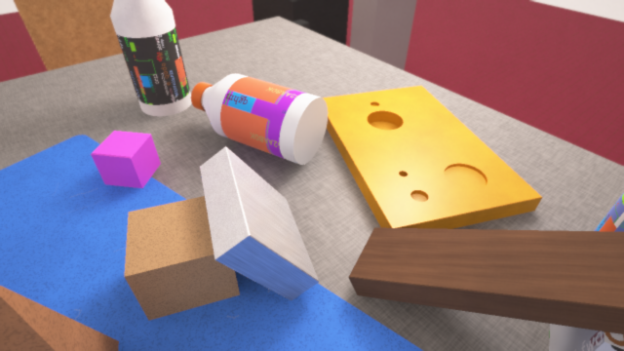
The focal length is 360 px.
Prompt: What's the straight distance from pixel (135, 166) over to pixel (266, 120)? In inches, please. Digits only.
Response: 4.8

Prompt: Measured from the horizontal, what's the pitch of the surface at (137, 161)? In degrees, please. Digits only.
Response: 89

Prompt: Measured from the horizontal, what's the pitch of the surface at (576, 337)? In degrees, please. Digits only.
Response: 90

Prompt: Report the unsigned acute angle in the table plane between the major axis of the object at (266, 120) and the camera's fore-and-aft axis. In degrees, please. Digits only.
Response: 61

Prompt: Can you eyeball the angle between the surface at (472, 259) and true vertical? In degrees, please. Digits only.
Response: 63

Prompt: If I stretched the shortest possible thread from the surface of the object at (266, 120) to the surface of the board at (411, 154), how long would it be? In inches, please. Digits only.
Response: 0.4

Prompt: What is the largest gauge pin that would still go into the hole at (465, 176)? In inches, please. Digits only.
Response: 1.5

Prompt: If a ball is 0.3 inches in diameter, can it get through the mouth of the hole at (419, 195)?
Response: yes

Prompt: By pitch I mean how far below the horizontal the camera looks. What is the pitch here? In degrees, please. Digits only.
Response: 41

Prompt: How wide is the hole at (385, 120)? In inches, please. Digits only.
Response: 1.6

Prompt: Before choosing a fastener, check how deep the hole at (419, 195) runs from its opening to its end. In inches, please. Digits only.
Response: 0.2

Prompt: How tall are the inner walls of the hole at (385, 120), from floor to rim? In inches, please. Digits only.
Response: 0.6

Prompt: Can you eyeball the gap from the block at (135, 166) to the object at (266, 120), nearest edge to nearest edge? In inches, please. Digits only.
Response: 2.2

